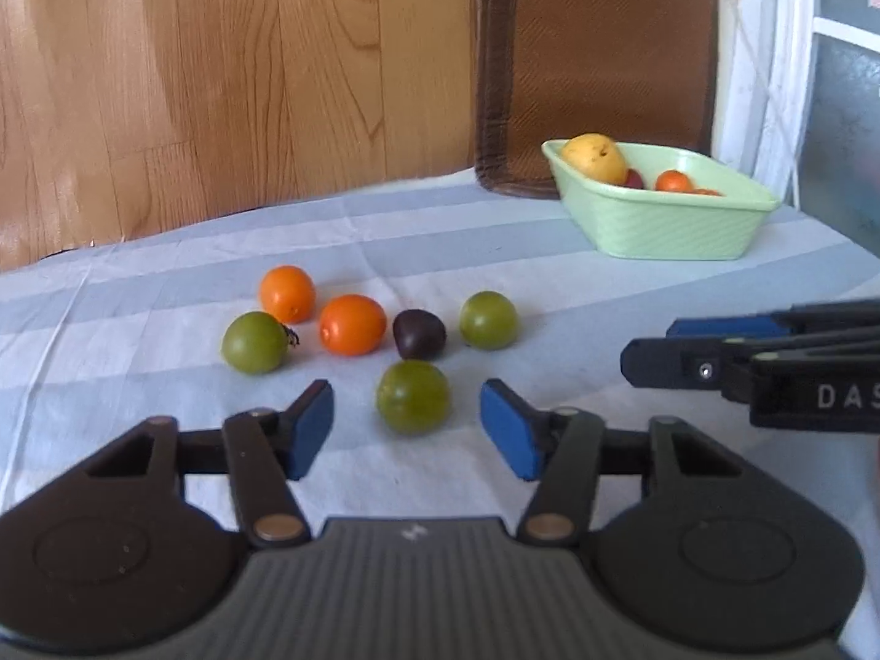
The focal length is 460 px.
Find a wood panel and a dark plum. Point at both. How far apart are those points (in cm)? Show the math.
Wood panel: at (156, 44), depth ~ 31.7 cm
Dark plum: at (419, 333), depth ~ 20.5 cm
Difference across the image ~ 32.6 cm
Depth difference = 31.7 - 20.5 = 11.2 cm
Total distance = sqrt(difference across the image**2 + depth difference**2) = sqrt(32.6**2 + 11.2**2) = 34.5 cm
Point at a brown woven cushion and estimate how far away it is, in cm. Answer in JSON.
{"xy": [593, 44], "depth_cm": 42.1}
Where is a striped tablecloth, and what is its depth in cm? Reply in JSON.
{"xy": [95, 365], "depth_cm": 20.6}
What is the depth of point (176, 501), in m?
0.060
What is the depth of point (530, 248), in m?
0.315
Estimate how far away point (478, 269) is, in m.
0.290
